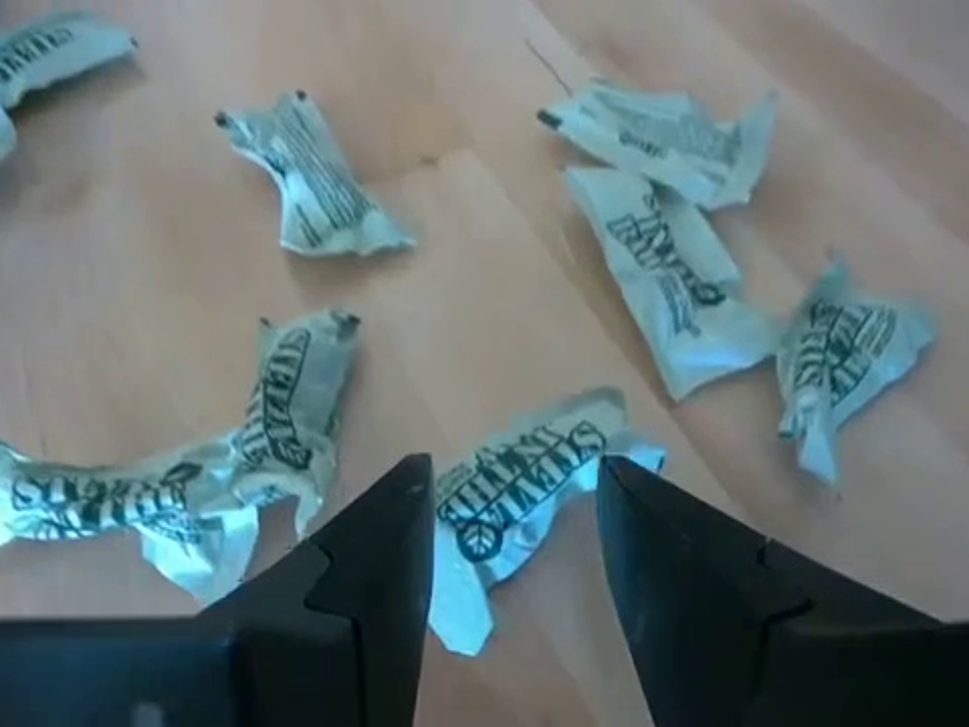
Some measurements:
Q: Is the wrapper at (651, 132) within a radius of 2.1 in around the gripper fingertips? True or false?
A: false
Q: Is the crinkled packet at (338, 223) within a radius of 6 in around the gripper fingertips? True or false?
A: true
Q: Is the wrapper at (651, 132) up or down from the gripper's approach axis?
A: up
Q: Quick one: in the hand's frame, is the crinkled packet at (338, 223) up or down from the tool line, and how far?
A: up by 1.4 in
